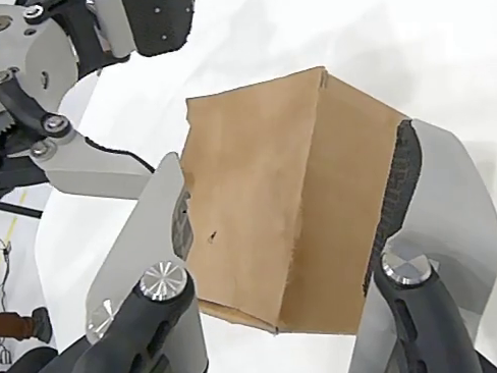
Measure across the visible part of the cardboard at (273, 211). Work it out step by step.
Physical size ≈ 7.5 cm
Opposite edges: (248, 325), (305, 71)
Size in pixels = √((305 - 248)² + (325 - 71)²) = 260 px
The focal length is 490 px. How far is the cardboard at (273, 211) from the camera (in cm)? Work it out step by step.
Depth = focal length · physical size / size in pixels = 490 · 7.5 / 260 = 14.1 cm
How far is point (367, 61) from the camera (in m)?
0.253
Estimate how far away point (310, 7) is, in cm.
30.8
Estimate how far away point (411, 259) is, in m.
0.089
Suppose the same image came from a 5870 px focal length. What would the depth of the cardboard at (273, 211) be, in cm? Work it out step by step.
Depth = focal length · physical size / size in pixels = 5870 · 7.5 / 260 = 169.3 cm
